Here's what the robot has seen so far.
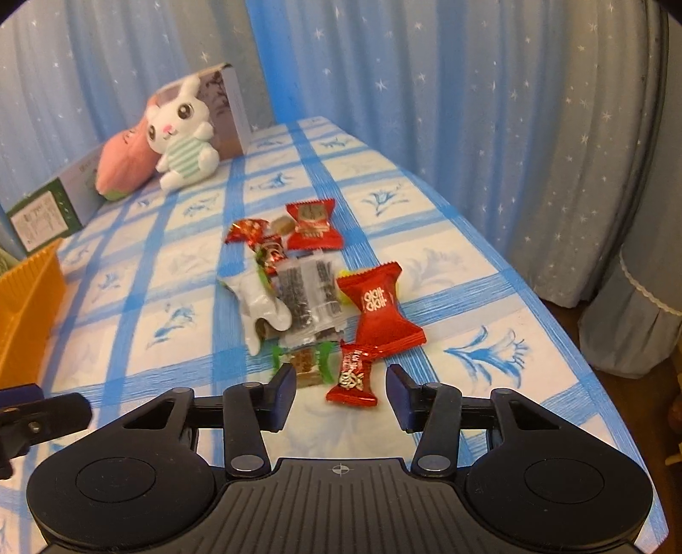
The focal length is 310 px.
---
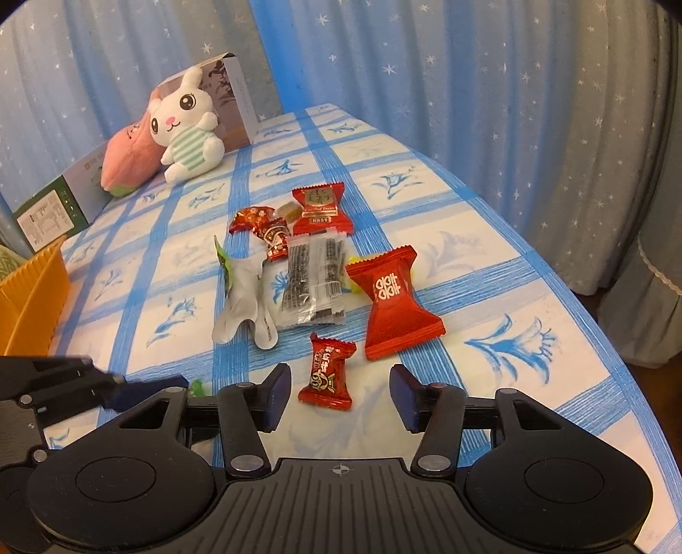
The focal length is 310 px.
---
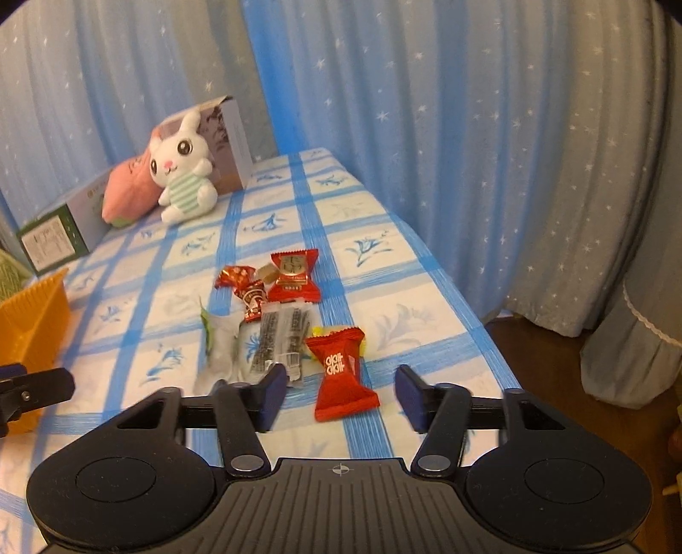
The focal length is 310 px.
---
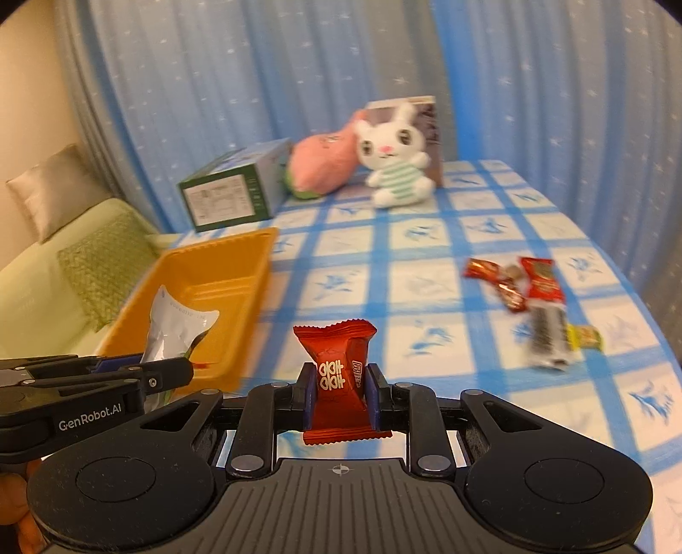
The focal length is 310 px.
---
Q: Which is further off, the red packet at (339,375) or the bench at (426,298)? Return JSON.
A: {"result": "bench"}
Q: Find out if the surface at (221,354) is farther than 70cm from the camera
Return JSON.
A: {"result": false}
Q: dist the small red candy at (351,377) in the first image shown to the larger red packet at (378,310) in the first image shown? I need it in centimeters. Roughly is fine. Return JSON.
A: {"result_cm": 5}
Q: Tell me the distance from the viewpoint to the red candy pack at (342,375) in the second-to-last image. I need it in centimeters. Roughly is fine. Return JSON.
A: {"result_cm": 21}
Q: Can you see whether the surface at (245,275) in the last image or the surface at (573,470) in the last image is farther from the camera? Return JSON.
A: {"result": "surface at (245,275) in the last image"}
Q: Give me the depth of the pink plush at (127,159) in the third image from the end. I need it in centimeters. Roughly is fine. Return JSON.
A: {"result_cm": 47}
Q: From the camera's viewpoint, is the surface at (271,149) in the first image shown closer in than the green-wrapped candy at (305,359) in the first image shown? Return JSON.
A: {"result": false}
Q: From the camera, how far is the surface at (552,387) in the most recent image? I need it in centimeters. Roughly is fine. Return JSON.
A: {"result_cm": 24}
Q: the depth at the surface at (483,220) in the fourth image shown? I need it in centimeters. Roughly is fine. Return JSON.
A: {"result_cm": 48}
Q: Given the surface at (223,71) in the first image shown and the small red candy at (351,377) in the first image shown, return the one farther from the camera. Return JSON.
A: {"result": "surface at (223,71) in the first image shown"}
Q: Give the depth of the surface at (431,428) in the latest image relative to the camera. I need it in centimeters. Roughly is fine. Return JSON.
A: {"result_cm": 7}
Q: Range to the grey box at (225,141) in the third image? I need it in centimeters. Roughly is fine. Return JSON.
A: {"result_cm": 52}
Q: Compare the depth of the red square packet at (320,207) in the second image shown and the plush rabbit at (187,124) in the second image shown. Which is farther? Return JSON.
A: {"result": "plush rabbit"}
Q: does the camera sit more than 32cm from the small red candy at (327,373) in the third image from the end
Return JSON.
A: {"result": false}
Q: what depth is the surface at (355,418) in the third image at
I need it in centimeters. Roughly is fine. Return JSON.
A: {"result_cm": 22}
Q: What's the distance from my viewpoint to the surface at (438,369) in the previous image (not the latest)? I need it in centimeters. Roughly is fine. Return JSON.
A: {"result_cm": 24}
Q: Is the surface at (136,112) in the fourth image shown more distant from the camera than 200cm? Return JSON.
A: {"result": false}
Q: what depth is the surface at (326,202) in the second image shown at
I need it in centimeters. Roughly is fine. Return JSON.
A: {"result_cm": 28}
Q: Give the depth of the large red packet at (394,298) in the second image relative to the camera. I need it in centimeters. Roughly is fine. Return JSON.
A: {"result_cm": 18}
